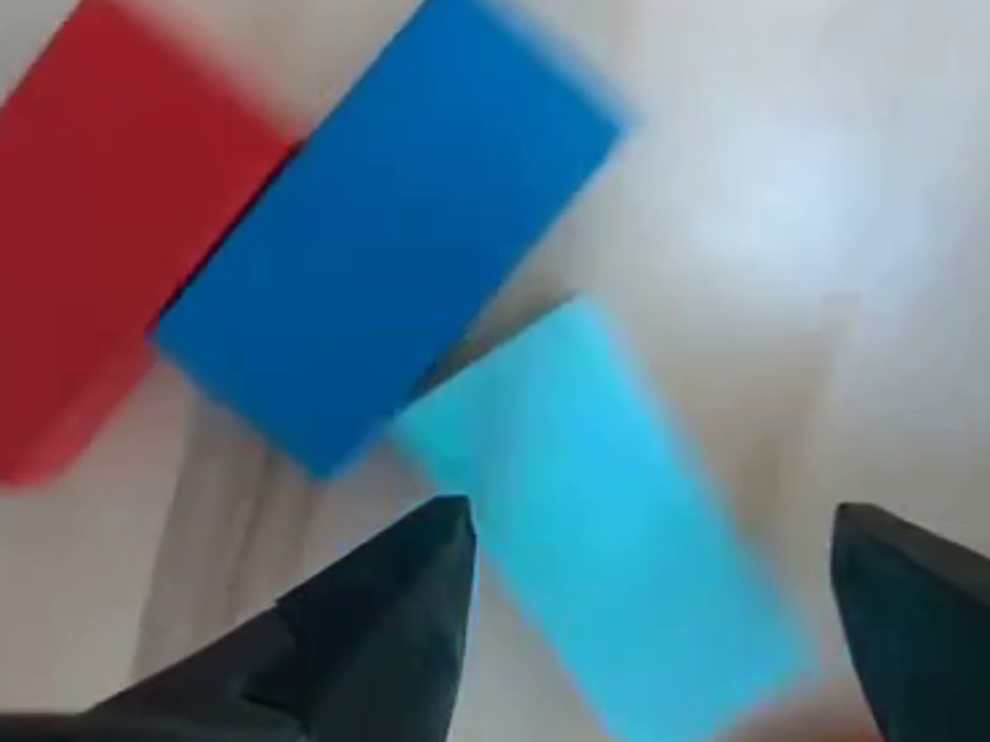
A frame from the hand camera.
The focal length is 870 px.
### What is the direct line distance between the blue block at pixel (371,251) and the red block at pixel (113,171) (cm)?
3.3

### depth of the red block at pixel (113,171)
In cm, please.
10.6

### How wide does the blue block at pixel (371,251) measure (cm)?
2.9

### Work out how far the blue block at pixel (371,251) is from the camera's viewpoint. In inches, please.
4.2

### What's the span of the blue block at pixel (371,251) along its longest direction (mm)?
59

